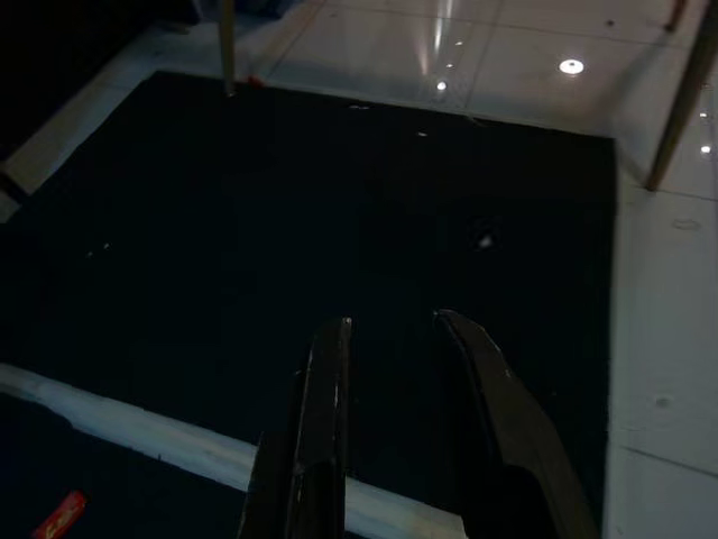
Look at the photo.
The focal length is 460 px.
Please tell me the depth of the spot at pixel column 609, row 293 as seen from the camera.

Roughly 33.2 in.

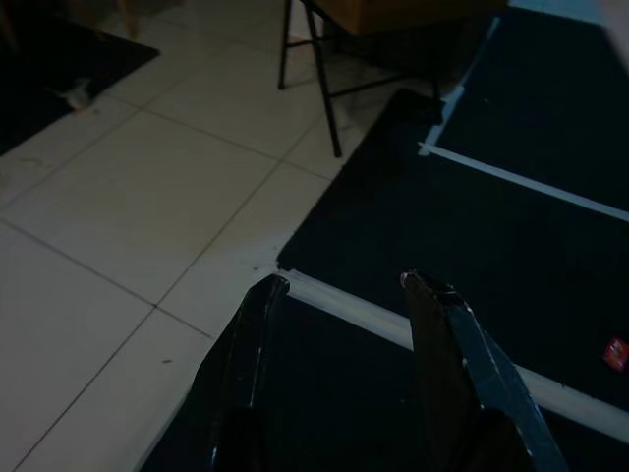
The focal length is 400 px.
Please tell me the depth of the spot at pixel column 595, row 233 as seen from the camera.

Roughly 41.0 in.

